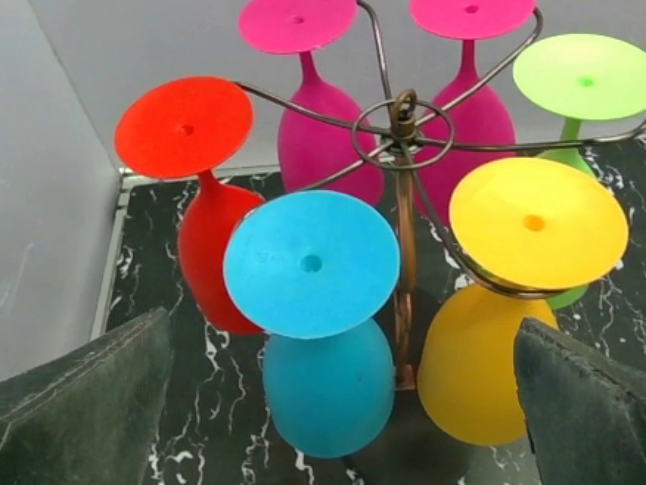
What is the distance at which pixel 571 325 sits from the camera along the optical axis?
587mm

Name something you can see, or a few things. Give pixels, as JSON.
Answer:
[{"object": "blue wine glass", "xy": [325, 385]}, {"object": "wine glass rack", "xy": [404, 267]}]

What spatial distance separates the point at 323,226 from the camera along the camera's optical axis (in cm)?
25.7

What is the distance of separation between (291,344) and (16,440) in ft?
0.72

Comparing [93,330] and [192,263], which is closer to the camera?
[192,263]

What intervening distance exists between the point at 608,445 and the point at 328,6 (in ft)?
1.09

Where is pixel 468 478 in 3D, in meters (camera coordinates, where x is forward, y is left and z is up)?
(0.503, -0.129, -0.210)

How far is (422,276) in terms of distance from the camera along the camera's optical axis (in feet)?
2.10

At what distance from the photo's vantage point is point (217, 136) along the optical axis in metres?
0.30

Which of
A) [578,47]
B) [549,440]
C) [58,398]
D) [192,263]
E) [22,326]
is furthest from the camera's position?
[22,326]

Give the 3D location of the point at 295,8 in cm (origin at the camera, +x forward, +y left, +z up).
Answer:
(37.0, 1.7, 14.9)

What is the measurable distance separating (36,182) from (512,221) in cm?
50.4

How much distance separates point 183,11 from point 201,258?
371 mm

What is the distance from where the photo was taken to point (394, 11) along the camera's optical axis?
0.64 m

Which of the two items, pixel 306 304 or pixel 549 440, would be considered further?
pixel 306 304

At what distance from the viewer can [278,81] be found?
698 mm

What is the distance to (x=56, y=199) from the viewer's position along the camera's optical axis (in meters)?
0.63

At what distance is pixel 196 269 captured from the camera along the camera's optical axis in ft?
1.23
